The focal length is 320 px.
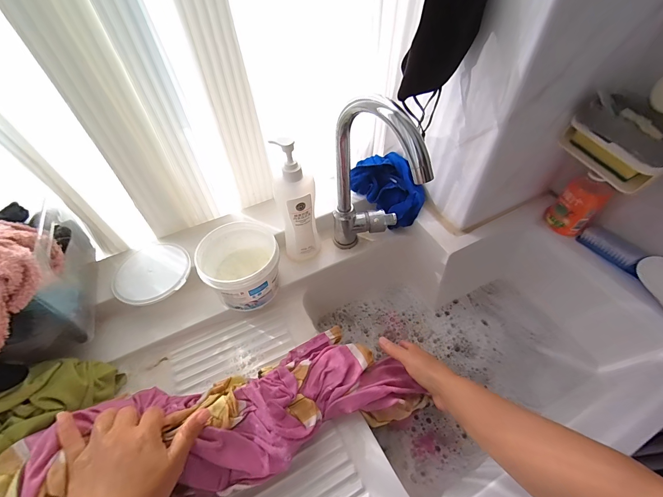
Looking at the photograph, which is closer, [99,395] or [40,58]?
[40,58]

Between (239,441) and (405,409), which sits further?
(405,409)

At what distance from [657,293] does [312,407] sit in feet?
1.859

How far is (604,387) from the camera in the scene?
0.571 meters

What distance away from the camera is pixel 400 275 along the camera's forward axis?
685 millimetres

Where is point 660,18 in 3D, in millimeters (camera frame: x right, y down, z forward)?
(436, -304, 427)

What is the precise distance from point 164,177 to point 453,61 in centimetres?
46.6

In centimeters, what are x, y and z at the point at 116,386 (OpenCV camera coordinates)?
(-32.0, 20.6, 48.0)

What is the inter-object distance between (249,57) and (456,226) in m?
0.476

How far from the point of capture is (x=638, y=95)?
1.554 ft

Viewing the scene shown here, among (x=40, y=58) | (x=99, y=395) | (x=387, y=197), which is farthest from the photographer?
(x=387, y=197)

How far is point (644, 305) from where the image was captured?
1.708 ft

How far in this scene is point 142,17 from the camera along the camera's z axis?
0.368 metres

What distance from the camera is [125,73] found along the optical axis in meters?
0.408

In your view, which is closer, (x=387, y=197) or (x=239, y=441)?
(x=239, y=441)

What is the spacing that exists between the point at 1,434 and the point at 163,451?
0.712ft

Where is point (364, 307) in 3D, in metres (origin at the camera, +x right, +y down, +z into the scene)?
(0.072, 0.126, 0.689)

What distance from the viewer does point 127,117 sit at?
1.457ft

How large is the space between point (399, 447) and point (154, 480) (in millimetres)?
364

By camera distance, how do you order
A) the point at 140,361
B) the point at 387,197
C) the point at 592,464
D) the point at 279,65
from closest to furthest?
the point at 592,464 → the point at 140,361 → the point at 279,65 → the point at 387,197

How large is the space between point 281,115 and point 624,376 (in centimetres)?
76.3

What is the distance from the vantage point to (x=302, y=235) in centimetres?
56.8

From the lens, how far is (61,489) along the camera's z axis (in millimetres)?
300
